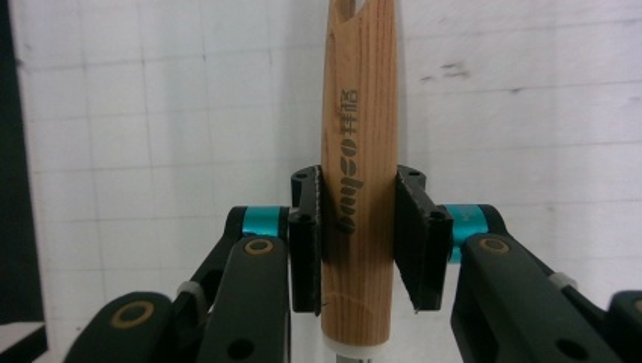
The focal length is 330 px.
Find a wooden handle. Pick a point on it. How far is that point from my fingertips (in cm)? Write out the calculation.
Where the fingertips would meet: at (346, 200), depth ≈ 11.2 cm
Wooden handle: at (359, 89), depth ≈ 8.4 cm
Forward = object depth - fingertip depth = 8.4 - 11.2 = -2.8 cm
Right of the fingertips ≈ 0.1 cm
Down from the fingertips ≈ -3.0 cm
Straight-line distance = sqrt(forward^2 + right^2 + down^2) = sqrt((-2.8)^2 + 0.1^2 + (-3.0)^2) = 4.1 cm
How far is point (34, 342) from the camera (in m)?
0.132
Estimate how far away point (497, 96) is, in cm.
11.1
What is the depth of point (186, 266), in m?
0.125
